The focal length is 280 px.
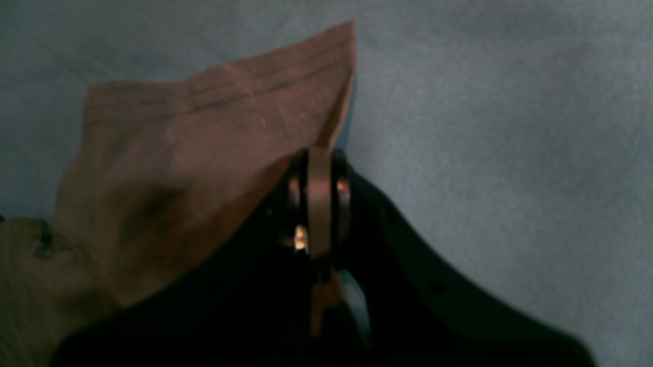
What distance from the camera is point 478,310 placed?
5.1 centimetres

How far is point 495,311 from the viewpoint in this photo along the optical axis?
0.051 m
